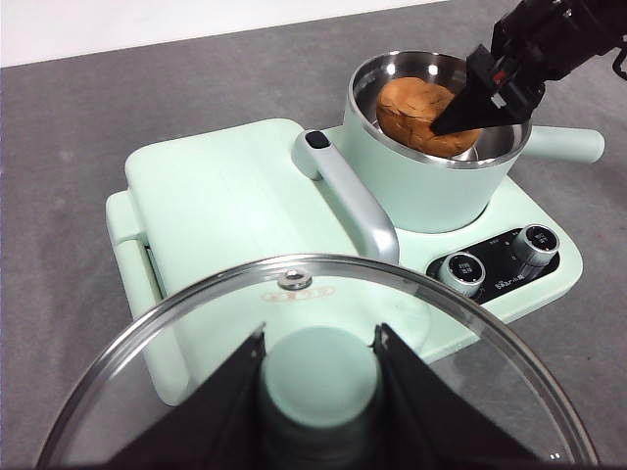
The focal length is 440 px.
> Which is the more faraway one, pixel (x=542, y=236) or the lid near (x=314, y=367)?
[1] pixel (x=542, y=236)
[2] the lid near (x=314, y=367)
1
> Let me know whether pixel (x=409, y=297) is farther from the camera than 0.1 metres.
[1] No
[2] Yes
2
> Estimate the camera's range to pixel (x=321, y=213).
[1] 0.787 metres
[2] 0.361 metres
2
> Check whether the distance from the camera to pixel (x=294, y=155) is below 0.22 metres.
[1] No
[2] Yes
1
